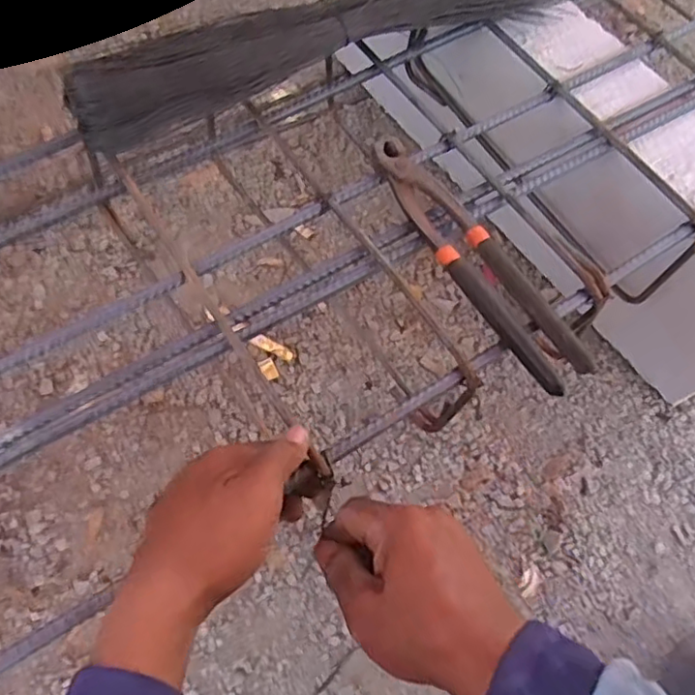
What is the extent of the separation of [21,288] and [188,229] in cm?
18.2

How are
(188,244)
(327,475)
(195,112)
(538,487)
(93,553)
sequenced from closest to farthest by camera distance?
(327,475)
(195,112)
(93,553)
(538,487)
(188,244)

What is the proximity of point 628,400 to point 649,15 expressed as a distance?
638 millimetres

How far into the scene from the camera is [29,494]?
552 mm

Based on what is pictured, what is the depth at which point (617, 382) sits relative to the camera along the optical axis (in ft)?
2.162

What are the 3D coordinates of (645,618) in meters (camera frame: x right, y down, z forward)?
(0.255, 0.232, 0.565)

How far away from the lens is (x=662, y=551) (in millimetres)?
594

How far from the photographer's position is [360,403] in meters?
0.625

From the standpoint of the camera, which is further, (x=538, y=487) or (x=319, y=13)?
(x=538, y=487)

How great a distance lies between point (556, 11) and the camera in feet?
1.904

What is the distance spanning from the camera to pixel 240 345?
42.1cm

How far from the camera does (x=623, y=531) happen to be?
0.596 m

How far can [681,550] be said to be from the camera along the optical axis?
59.5cm

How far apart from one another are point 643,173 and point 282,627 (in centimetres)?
46.9

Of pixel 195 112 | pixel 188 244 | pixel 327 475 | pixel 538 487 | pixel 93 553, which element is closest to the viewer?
pixel 327 475

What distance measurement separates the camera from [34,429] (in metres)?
0.401

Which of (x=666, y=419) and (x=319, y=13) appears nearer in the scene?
(x=319, y=13)

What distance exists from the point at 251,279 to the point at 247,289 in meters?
0.013

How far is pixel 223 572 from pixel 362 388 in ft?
1.094

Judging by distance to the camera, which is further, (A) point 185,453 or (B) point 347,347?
(B) point 347,347

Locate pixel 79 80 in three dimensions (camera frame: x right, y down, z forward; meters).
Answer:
(-0.190, -0.189, 0.431)

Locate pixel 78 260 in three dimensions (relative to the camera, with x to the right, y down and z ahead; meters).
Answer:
(-0.287, -0.093, 0.660)

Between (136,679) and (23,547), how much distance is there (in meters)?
0.310
